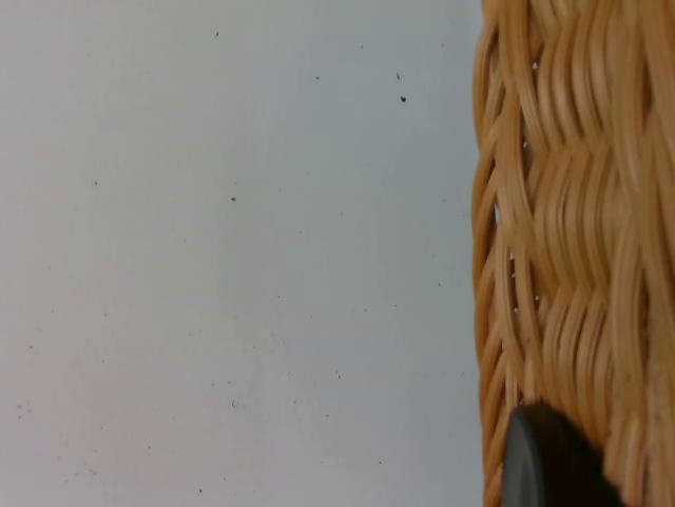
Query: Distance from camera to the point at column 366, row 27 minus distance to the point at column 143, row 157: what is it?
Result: 4.5 cm
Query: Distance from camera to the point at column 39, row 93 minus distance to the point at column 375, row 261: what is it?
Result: -5.9 cm
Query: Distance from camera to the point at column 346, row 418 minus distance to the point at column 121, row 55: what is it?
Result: 3.7 cm
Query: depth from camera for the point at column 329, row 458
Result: 27.5 cm
